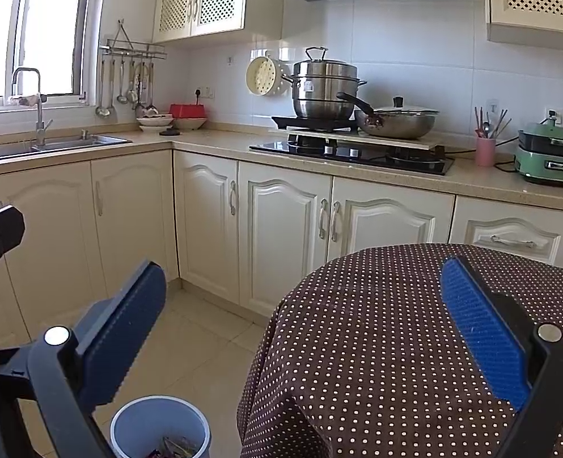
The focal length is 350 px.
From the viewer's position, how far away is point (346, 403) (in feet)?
1.057

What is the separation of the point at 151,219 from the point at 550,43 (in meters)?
1.883

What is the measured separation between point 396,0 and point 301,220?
110.3 centimetres

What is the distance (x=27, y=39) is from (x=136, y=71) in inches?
28.68

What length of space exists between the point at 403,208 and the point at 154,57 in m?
1.746

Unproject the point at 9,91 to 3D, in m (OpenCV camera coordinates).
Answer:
(-1.357, -0.582, 1.231)

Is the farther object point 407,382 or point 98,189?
point 98,189

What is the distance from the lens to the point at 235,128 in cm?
202.1

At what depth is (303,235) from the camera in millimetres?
1270

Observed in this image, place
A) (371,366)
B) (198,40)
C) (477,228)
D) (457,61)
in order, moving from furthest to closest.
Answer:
(198,40), (457,61), (477,228), (371,366)

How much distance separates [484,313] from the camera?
0.292ft

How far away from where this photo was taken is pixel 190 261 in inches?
66.70

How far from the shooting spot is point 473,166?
1168 mm

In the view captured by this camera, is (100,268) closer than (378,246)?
No

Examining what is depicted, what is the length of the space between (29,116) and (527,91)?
7.377ft

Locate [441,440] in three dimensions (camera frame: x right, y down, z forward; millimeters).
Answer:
(141, 207, 258)

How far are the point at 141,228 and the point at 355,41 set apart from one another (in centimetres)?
133.7

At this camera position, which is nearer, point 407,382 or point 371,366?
point 407,382

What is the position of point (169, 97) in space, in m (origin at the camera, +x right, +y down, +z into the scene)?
(-0.736, -0.819, 2.067)

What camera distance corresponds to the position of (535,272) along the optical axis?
54.7 centimetres

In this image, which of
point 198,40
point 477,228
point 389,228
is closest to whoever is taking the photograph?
point 477,228

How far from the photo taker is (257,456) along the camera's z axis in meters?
0.450

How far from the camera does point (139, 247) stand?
4.985ft
